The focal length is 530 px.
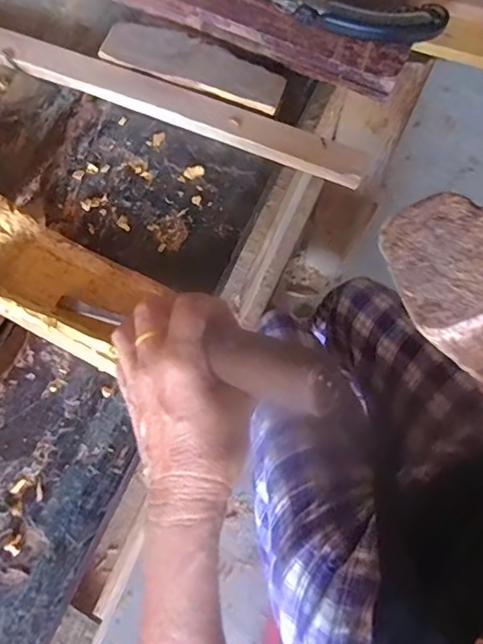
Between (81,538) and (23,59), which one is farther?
(23,59)

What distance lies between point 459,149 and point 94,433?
1.27 metres

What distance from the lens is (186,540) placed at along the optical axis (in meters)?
0.29

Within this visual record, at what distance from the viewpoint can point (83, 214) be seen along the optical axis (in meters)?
0.49

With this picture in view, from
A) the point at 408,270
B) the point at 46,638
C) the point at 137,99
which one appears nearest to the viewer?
the point at 408,270

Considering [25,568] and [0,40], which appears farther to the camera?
[0,40]

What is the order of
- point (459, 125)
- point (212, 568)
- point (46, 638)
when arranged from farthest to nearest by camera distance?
1. point (459, 125)
2. point (46, 638)
3. point (212, 568)

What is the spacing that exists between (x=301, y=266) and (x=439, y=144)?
0.55 m

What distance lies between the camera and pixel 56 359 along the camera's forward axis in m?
0.45

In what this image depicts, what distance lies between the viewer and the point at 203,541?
295 mm

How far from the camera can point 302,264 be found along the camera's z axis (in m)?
1.23

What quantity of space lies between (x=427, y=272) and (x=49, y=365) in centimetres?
35.9

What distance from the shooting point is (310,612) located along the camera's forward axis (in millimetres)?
453

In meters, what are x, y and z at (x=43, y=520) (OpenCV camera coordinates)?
(-0.153, 0.148, 0.415)

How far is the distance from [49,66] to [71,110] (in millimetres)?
51

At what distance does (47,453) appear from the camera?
42.9 centimetres

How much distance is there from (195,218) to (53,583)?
0.32 meters

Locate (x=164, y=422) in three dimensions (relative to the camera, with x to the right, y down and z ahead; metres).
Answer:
(-0.046, 0.056, 0.310)

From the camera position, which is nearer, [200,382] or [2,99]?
[200,382]

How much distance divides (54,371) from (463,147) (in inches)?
50.04

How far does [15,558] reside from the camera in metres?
0.41

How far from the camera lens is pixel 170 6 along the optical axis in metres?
0.52

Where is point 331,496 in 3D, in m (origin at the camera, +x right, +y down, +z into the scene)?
(0.080, 0.154, 0.508)
